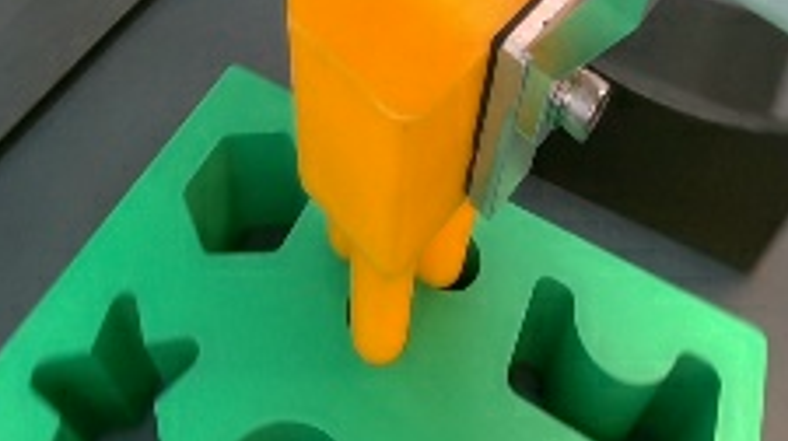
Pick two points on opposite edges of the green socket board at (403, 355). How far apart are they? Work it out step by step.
Actual size: about 26.0 cm
Opposite edges: (1, 355), (761, 355)
Apparent size = 761 - 1 = 760 px
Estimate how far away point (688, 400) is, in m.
0.192
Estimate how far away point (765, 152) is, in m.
0.220
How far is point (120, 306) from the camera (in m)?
0.204
